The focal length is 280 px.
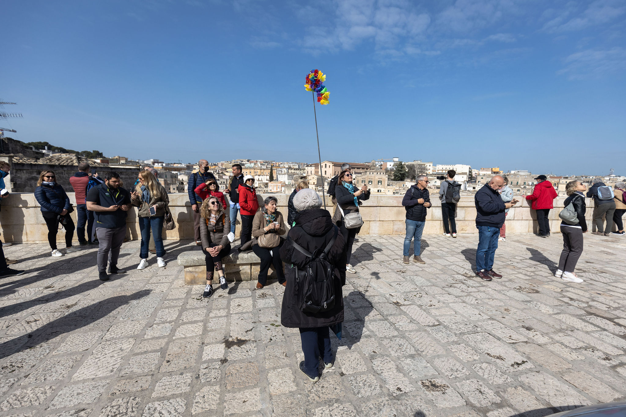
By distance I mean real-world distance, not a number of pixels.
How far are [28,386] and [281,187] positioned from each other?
57.6 metres

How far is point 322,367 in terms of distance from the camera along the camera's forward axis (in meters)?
2.61

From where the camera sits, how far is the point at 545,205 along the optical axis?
823cm

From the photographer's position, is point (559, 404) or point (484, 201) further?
point (484, 201)

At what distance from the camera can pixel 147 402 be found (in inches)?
85.2

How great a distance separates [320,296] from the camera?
2168 mm

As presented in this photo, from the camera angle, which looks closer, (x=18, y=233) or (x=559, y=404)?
(x=559, y=404)

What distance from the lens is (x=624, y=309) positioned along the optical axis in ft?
12.5

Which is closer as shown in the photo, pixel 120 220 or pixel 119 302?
pixel 119 302

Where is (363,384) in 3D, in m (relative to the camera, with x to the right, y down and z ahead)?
(0.43, 1.52, 2.39)

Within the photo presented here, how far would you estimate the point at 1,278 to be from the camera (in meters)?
4.46

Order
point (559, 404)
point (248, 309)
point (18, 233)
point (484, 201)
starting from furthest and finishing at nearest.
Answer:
point (18, 233)
point (484, 201)
point (248, 309)
point (559, 404)

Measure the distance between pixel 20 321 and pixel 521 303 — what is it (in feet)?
21.2

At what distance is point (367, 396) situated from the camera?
226 centimetres

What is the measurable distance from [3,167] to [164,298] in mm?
4984

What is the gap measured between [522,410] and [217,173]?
225 ft

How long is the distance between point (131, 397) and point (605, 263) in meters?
8.39

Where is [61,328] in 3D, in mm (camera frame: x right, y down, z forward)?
(-2831, 1358, 3121)

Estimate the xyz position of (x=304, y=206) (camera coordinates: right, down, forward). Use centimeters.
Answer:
(-7, -2, 232)

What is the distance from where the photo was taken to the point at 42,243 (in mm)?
6422

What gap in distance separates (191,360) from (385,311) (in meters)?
2.34

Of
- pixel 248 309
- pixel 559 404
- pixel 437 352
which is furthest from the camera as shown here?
pixel 248 309

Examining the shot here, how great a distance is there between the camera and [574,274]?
4.91 m
